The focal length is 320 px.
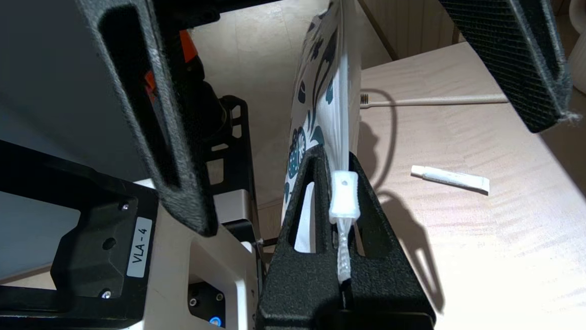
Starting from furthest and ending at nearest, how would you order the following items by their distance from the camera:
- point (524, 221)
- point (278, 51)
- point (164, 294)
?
point (278, 51) → point (524, 221) → point (164, 294)

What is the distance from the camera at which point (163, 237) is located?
0.787 ft

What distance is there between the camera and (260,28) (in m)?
2.024

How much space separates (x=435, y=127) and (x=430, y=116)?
0.018 meters

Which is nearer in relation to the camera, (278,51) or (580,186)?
(580,186)

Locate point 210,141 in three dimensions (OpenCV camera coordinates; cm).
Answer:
(-14.8, -4.2, 58.7)

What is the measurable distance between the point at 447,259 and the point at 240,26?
2.119 meters

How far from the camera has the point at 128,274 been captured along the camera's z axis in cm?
20.3

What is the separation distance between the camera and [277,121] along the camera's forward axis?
152.0 centimetres

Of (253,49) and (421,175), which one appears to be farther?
(253,49)

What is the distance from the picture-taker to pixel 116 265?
8.04 inches

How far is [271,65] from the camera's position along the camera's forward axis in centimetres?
177.0

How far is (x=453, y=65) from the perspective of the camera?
1.359 ft

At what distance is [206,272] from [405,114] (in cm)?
29.5

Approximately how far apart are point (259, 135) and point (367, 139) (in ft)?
3.771

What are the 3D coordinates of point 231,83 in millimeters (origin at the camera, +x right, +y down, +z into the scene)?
(-339, -448, 1798)

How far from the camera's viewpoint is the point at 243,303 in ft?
1.274

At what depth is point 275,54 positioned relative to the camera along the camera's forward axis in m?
1.820

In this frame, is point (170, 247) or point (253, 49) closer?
point (170, 247)

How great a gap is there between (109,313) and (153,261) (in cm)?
4.1

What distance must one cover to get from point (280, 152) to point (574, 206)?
1.168m

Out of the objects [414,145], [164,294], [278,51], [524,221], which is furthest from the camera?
[278,51]

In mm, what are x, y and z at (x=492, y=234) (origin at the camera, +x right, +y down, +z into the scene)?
(185, 64, 296)
